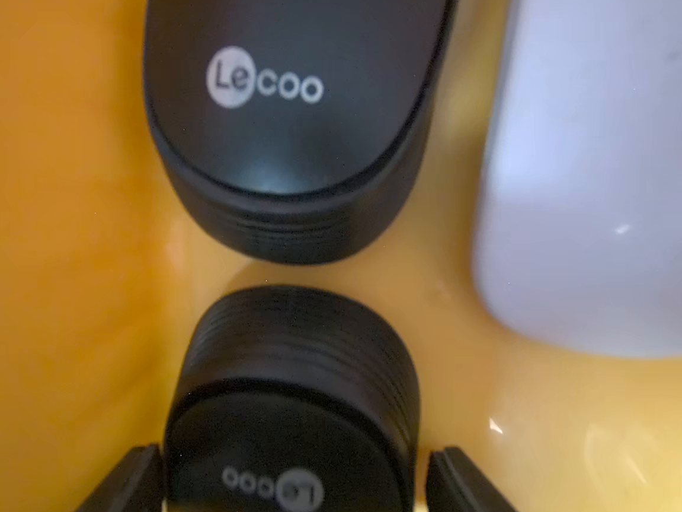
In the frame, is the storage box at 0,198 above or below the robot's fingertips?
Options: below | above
above
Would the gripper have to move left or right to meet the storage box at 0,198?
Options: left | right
left
